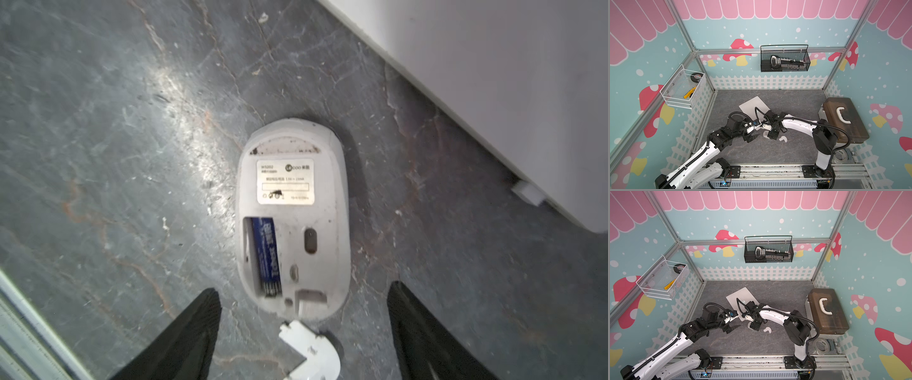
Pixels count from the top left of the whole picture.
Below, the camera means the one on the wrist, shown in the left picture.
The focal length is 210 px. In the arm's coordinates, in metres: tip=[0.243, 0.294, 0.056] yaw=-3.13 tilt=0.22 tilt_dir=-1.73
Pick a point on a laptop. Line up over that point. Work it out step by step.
Laptop: pixel (494, 82)
Spot straight below the gripper: (300, 296)
Gap right in the image ≈ 0.096 m
Gap up in the image ≈ 0.093 m
Image right, in the arm's axes = (cos(yaw), sin(yaw)) = (cos(-3.13), sin(-3.13)) = (-1.000, -0.012)
Image up, in the arm's axes = (-sin(yaw), cos(yaw)) = (0.012, -1.000)
Move = gap right × image right + gap up × image up = 0.096 × (-1.000, -0.012) + 0.093 × (0.012, -1.000) = (-0.095, -0.094) m
New position = tip + move = (0.243, 0.294) + (-0.095, -0.094) = (0.148, 0.200) m
Length of the move = √((-0.095)² + (-0.094)²) = 0.134 m
Lined up to begin with (within 0.02 m)? 0.134 ≥ 0.02, so no
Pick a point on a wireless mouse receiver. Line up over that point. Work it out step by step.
Wireless mouse receiver: pixel (527, 193)
Spot straight below the gripper: (300, 296)
Gap right in the image ≈ 0.132 m
Gap up in the image ≈ 0.038 m
Image right, in the arm's axes = (cos(yaw), sin(yaw)) = (cos(-3.13), sin(-3.13)) = (-1.000, -0.012)
Image up, in the arm's axes = (-sin(yaw), cos(yaw)) = (0.012, -1.000)
Move = gap right × image right + gap up × image up = 0.132 × (-1.000, -0.012) + 0.038 × (0.012, -1.000) = (-0.132, -0.040) m
New position = tip + move = (0.243, 0.294) + (-0.132, -0.040) = (0.111, 0.254) m
Length of the move = √((-0.132)² + (-0.040)²) = 0.138 m
Lined up to begin with (within 0.02 m)? 0.138 ≥ 0.02, so no
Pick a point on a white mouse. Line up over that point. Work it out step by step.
White mouse: pixel (293, 210)
Spot straight below the gripper: (300, 296)
Gap right in the image ≈ -0.004 m
Gap up in the image ≈ 0.038 m
Image right, in the arm's axes = (cos(yaw), sin(yaw)) = (cos(-3.13), sin(-3.13)) = (-1.000, -0.012)
Image up, in the arm's axes = (-sin(yaw), cos(yaw)) = (0.012, -1.000)
Move = gap right × image right + gap up × image up = -0.004 × (-1.000, -0.012) + 0.038 × (0.012, -1.000) = (0.004, -0.038) m
New position = tip + move = (0.243, 0.294) + (0.004, -0.038) = (0.247, 0.256) m
Length of the move = √(0.004² + (-0.038)²) = 0.038 m
Lined up to begin with (within 0.02 m)? 0.038 ≥ 0.02, so no
